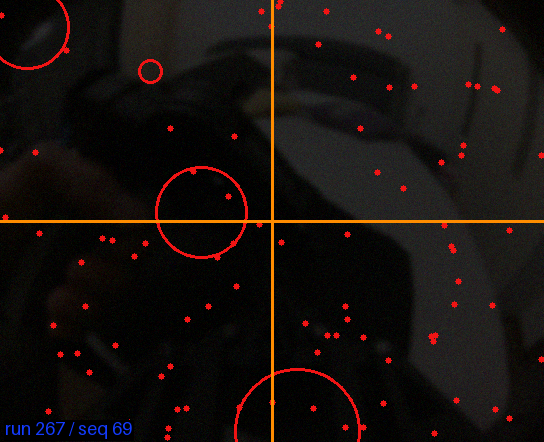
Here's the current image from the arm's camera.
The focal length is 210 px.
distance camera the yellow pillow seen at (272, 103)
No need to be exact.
88 cm

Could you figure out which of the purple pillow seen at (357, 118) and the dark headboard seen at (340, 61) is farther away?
the dark headboard

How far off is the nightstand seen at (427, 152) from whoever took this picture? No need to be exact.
138 cm

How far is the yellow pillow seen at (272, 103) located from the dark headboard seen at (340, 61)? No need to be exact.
128 cm

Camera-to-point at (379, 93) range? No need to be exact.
145 cm

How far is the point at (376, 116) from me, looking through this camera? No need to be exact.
81 cm

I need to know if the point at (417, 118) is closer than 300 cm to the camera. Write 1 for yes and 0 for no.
1

